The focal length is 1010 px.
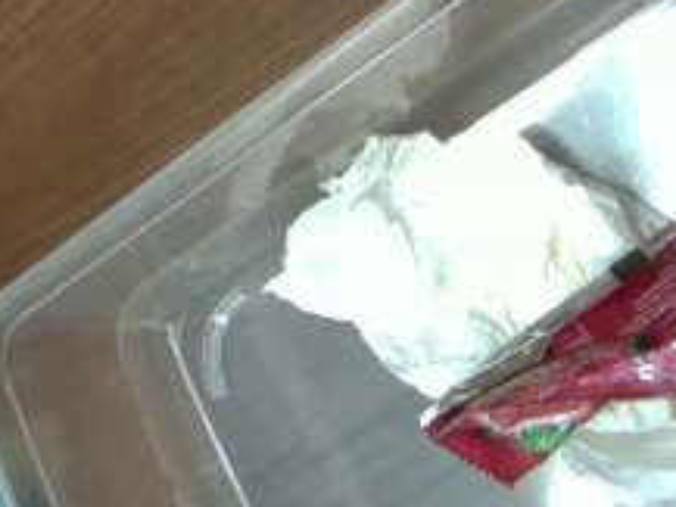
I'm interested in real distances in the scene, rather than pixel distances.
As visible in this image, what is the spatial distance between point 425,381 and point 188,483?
110mm

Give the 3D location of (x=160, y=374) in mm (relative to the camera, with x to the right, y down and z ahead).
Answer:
(-68, 45, 383)

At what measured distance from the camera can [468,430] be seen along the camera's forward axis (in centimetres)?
26.8

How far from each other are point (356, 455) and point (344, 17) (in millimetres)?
153

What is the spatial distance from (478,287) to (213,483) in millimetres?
136

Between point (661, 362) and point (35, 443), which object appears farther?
point (35, 443)

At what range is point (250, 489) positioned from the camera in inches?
14.68

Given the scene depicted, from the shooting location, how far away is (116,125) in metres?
0.397

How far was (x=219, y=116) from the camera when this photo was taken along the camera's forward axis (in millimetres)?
379

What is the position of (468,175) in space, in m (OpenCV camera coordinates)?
(0.037, -0.023, 0.302)

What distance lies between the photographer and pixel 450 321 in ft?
1.016

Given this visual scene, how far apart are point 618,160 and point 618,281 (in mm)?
55

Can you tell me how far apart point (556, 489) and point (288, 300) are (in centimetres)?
10.8

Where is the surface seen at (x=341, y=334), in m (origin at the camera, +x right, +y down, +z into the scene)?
(0.000, 0.027, 0.357)

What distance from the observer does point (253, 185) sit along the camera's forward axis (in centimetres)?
31.5

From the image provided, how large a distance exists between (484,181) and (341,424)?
4.24 inches

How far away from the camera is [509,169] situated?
11.76 inches

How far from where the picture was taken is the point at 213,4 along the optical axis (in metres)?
0.378

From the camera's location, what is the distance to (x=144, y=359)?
15.13 inches

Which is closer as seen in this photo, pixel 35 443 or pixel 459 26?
pixel 459 26
